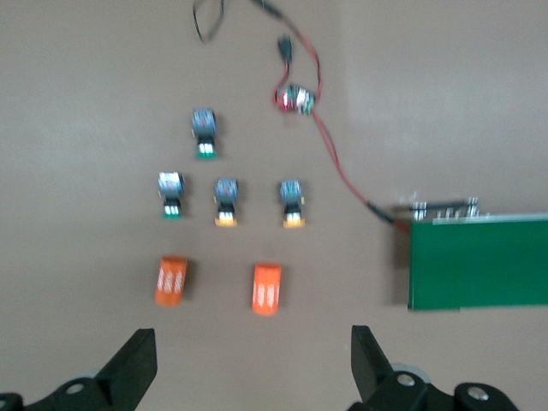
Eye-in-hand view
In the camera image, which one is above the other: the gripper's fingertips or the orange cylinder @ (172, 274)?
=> the orange cylinder @ (172, 274)
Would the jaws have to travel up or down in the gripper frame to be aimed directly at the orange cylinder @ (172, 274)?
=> down
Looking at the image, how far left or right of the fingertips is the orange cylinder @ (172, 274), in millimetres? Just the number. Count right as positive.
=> -172
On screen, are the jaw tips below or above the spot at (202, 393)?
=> above
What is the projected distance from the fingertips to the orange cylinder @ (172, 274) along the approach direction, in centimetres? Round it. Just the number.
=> 41
